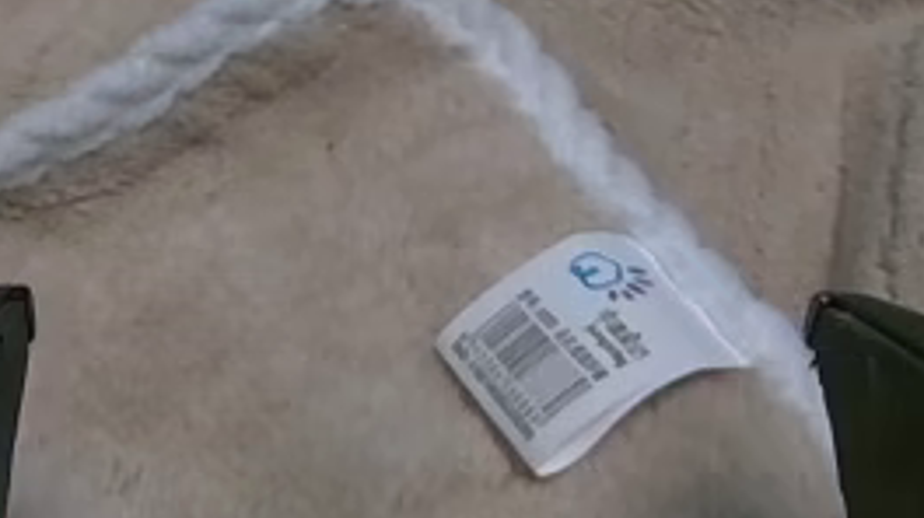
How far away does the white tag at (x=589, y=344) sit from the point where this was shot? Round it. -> approximately 16 centimetres
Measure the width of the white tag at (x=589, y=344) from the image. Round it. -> approximately 3 centimetres
